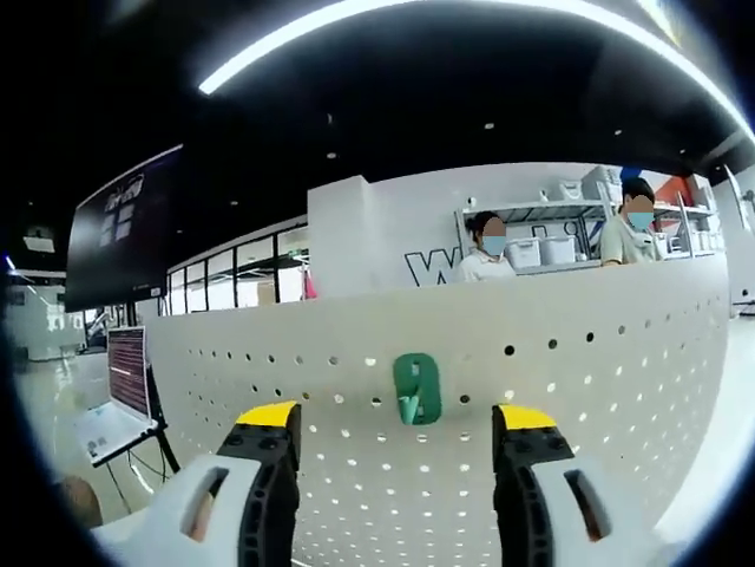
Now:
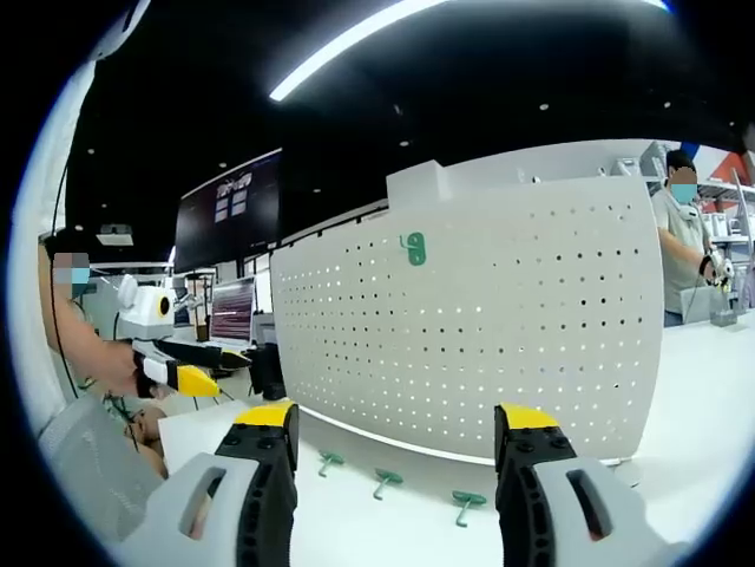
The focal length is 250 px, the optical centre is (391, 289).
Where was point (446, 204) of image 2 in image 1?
[503, 289]
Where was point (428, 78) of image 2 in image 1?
[371, 85]
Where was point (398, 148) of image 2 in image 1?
[324, 160]
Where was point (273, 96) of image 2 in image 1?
[202, 87]
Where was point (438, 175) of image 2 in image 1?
[364, 191]
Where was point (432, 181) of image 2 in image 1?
[357, 198]
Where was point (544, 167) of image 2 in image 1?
[481, 186]
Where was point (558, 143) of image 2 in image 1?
[495, 163]
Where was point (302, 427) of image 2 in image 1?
hidden
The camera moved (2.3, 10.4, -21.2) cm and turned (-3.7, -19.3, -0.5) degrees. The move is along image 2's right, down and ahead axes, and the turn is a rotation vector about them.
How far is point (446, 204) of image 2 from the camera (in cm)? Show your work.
Same point in image 1: (503, 289)
Lens distortion: too large to triangulate
Depth ~ 30.6 cm
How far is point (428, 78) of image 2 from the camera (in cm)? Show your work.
Same point in image 1: (371, 85)
Lens distortion: too large to triangulate
Depth ~ 163.8 cm
